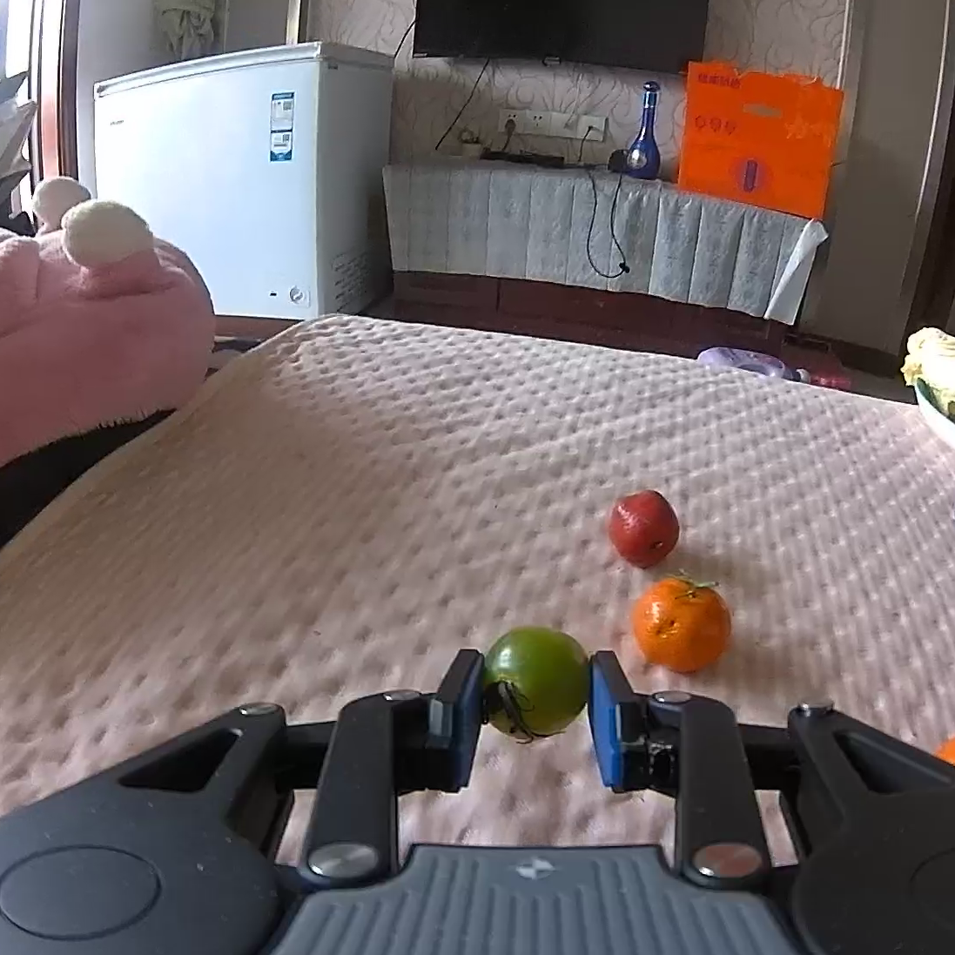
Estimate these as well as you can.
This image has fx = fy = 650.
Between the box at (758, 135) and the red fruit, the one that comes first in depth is the red fruit.
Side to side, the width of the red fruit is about 1.3 inches.
